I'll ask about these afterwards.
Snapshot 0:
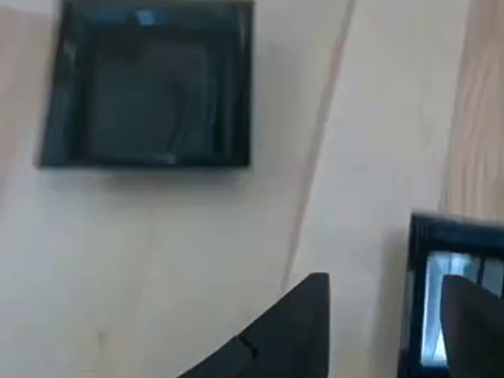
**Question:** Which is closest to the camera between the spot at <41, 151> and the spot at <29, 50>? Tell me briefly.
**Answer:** Pretty sure it's the spot at <41, 151>.

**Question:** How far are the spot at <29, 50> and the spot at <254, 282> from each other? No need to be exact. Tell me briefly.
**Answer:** About 11 cm.

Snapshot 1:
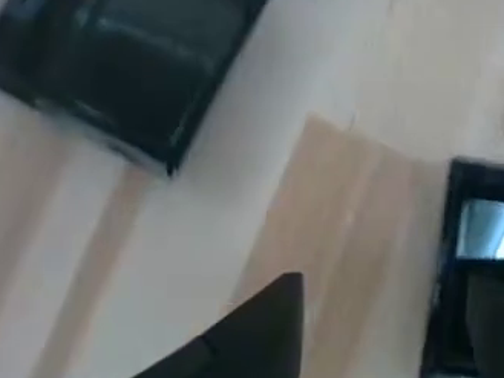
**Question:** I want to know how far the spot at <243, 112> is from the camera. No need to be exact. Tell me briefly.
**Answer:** That's 15 cm.

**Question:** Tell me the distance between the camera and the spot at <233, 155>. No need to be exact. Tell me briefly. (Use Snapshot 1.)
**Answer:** About 15 cm from the camera.

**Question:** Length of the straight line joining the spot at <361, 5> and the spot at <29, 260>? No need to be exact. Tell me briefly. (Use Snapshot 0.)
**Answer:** Straight line: 14 cm.

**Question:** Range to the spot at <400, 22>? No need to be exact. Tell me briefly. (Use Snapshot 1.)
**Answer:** I'd say 15 cm.

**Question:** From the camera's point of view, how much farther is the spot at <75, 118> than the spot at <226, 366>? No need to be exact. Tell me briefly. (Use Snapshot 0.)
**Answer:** It's 10 cm farther away.

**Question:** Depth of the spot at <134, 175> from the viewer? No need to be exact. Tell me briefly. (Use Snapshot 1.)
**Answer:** About 15 cm from the camera.

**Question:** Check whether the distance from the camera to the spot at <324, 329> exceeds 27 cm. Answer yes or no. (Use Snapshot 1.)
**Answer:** No

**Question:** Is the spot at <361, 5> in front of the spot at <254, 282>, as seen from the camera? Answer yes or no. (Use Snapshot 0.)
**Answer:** No

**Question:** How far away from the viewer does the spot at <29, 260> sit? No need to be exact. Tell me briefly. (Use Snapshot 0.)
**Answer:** Approximately 16 cm.

